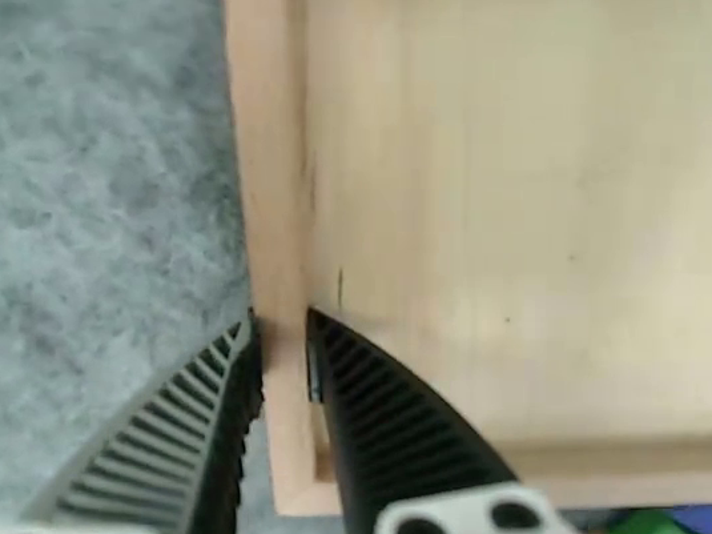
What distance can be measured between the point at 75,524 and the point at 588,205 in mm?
94

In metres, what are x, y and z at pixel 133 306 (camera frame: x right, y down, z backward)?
(-0.041, 0.007, -0.110)

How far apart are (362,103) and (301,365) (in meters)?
0.047

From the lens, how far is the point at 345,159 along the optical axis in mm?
102

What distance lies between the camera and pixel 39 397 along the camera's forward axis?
11.0cm

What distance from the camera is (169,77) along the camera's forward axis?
0.093 metres

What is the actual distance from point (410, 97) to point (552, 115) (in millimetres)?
24

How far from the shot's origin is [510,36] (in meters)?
0.096

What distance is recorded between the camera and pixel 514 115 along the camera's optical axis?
0.332 feet

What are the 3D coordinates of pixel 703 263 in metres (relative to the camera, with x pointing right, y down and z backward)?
(0.064, -0.001, -0.116)

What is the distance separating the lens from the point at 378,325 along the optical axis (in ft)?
0.383

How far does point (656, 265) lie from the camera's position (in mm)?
116

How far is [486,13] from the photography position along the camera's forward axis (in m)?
0.094

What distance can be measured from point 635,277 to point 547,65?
0.144ft

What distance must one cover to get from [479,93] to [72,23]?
6.5cm

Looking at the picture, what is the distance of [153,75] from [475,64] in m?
0.051

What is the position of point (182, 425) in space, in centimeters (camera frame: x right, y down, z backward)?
(-2.5, 2.3, -8.9)

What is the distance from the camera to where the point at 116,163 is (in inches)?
3.90
